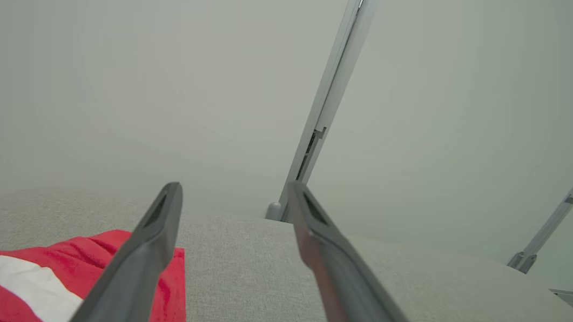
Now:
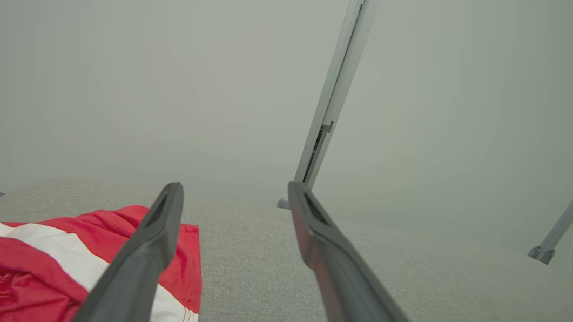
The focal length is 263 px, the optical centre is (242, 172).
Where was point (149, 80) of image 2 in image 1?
[136, 81]
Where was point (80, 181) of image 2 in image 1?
[61, 193]
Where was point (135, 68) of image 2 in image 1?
[122, 68]
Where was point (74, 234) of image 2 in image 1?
[48, 269]
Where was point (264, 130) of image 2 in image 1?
[255, 135]
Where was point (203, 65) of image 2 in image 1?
[193, 67]
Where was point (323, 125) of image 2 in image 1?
[315, 131]
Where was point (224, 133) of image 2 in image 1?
[214, 138]
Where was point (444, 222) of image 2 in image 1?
[431, 229]
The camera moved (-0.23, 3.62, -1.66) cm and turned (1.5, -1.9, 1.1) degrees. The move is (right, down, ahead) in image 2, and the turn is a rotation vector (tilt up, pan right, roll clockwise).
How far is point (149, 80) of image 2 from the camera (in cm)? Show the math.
Match in image 1: (136, 81)
Lens distortion: small
Corrected for the turn = (136, 81) rotated by (-1.5, 1.9, -1.1) degrees = (145, 92)
Parallax in y = 92 - 80 = 12 px
Pixels from centre = 92 - 172 = -80 px
Depth = (focal length × move down - pixels from centre × move ahead) / parallax = (263 × 3.62 - (-80) × (-1.66)) / 12 = (952.06 - 132.8) / 12 = 819.26 / 12 = 68.3 cm
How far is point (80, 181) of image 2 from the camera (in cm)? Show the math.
Match in image 1: (61, 193)
Lens distortion: small
Corrected for the turn = (61, 193) rotated by (-1.5, 1.9, -1.1) degrees = (74, 203)
Parallax in y = 203 - 181 = 22 px
Pixels from centre = 203 - 172 = 31 px
Depth = (focal length × move down - pixels from centre × move ahead) / parallax = (263 × 3.62 - 31 × (-1.66)) / 22 = (952.06 - (-51.46)) / 22 = 1003.52 / 22 = 45.6 cm
